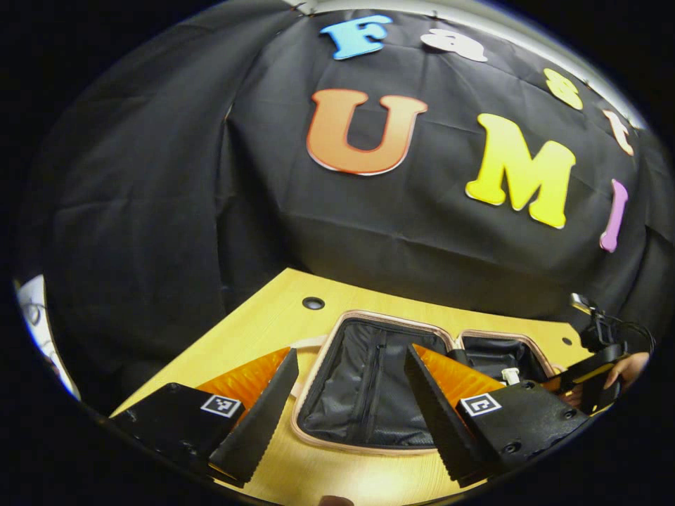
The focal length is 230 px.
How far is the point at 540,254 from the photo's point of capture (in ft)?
1.466

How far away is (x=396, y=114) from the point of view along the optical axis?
468 millimetres

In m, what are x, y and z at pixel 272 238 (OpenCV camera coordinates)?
(-0.193, -0.049, 0.646)

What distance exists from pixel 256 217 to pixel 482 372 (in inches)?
28.02

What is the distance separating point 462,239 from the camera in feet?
1.662

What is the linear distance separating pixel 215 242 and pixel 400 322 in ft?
1.849

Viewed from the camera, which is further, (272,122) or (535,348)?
(272,122)

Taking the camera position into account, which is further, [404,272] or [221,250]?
[221,250]

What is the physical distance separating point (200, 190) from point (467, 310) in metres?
0.872

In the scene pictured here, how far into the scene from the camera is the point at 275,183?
574 millimetres

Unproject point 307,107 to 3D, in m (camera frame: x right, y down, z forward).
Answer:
(-0.095, -0.466, 0.510)

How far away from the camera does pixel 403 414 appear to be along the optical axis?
8.01 inches

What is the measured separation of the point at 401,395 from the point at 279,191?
585 millimetres

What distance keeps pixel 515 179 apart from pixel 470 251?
0.853 feet

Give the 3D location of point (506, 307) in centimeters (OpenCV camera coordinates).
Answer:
(52.6, 19.4, 53.9)

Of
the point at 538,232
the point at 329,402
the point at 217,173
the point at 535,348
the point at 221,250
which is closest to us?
the point at 329,402

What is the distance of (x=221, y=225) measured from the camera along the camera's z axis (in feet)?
2.063

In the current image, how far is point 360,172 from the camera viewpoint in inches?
20.77

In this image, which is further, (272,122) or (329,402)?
(272,122)

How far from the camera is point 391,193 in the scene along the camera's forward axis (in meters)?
0.525

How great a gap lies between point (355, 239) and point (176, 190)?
0.511m

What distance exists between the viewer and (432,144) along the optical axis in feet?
1.528

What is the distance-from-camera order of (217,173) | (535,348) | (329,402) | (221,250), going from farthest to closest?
(221,250) → (217,173) → (535,348) → (329,402)
